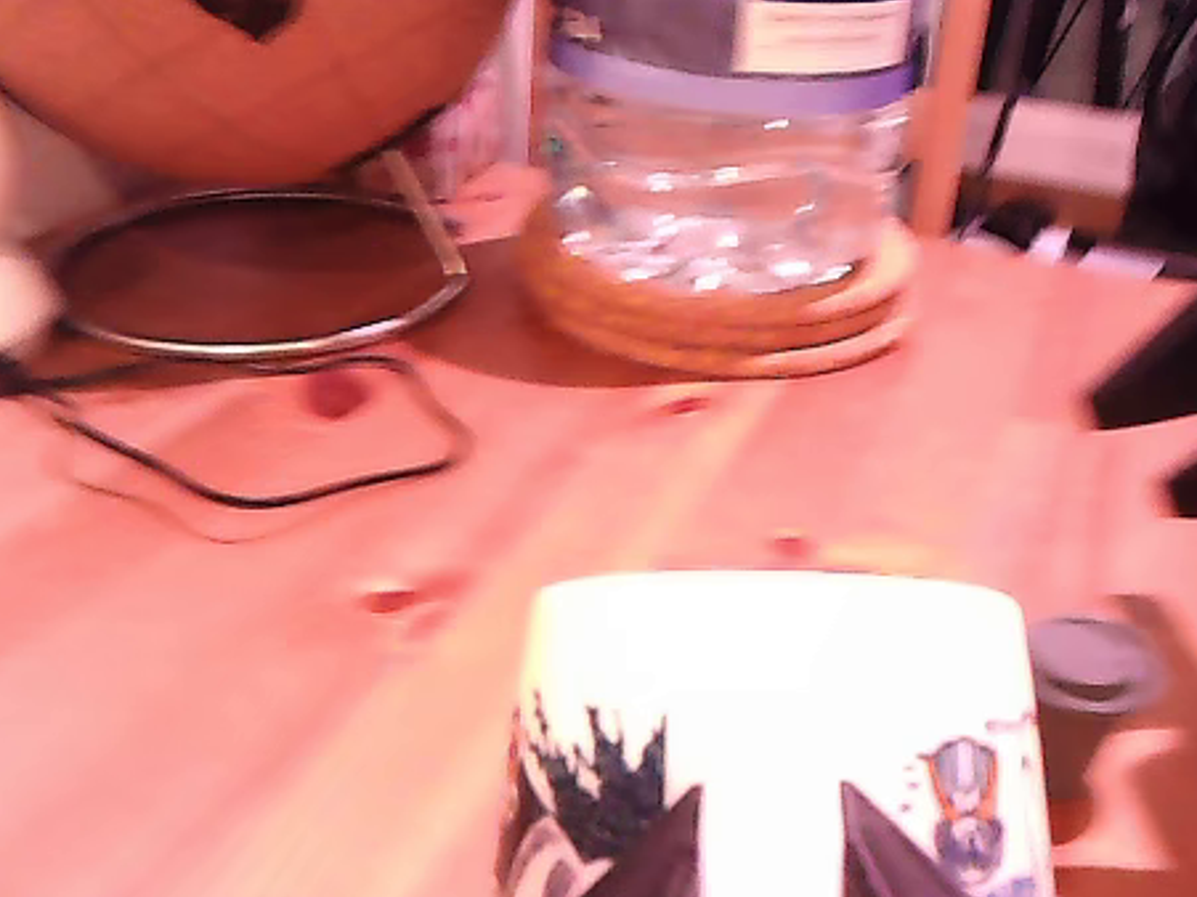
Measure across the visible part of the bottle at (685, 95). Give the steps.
Physical size: about 14.5 cm
Endpoints: (549, 91), (907, 103)
Size in the image = sqrt((907 - 549)^2 + (103 - 91)^2) = 358 px
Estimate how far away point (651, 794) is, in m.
0.139
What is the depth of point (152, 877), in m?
0.275
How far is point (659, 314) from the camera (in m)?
0.510
